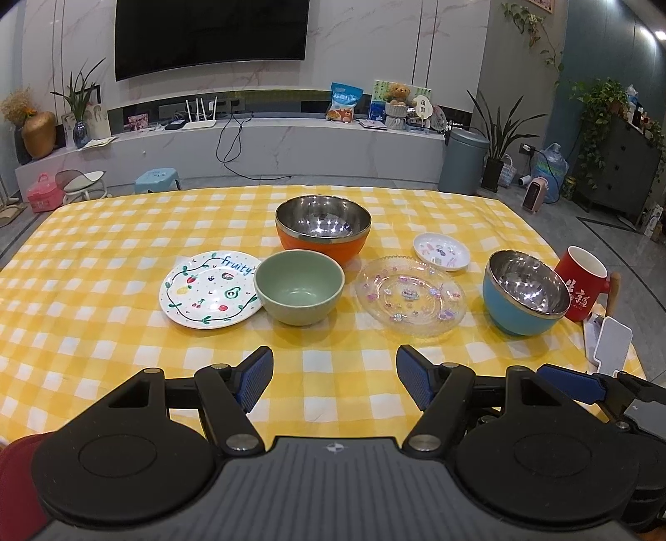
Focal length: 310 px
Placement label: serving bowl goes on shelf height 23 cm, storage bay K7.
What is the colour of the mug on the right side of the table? Red with a white interior
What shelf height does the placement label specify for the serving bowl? The label specifies a shelf height of 23 cm.
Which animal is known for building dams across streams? The beaver is known for building dams across streams.
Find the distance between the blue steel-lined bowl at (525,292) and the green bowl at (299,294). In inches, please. about 11.9 inches
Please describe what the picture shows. The picture shows a black two-armed gripper in front of a cloth-covered table holding several bowls, plates and a mug, with a television, potted plants and household items in the room behind.
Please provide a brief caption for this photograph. A robotic gripper faces a table set with assorted bowls, plates and a mug.
